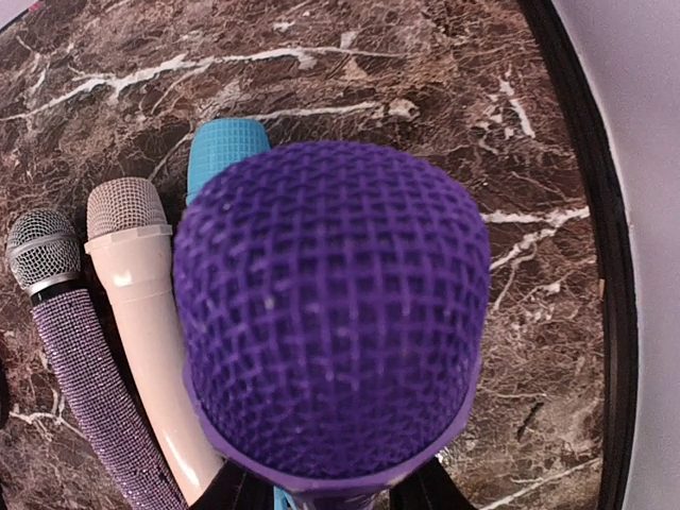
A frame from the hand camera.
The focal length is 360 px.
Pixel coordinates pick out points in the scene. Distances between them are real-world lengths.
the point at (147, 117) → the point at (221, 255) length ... 20cm.
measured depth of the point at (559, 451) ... 19cm.
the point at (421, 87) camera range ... 19cm.
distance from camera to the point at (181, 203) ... 20cm.
